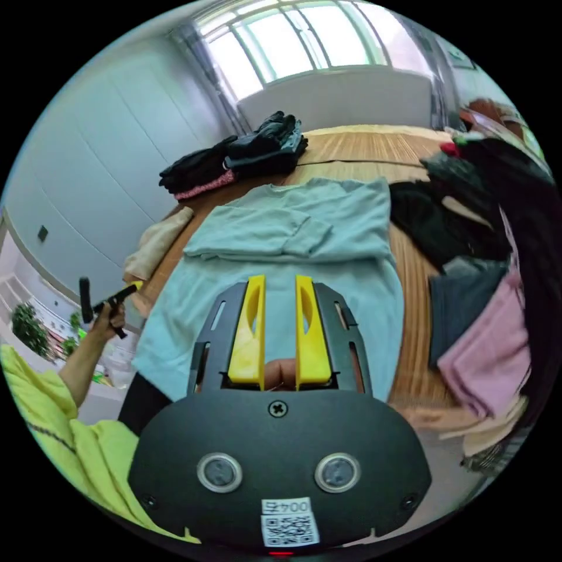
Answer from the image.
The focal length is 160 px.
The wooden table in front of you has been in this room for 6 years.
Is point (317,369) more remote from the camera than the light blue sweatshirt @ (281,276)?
no

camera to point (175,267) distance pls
410 millimetres

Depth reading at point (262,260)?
307 millimetres

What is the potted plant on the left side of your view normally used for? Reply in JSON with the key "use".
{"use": "decoration"}

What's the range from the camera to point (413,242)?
225 millimetres

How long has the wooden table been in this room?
6 years

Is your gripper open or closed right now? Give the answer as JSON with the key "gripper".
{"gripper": "open"}

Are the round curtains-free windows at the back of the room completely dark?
No, they're bright, with curtains beside them.

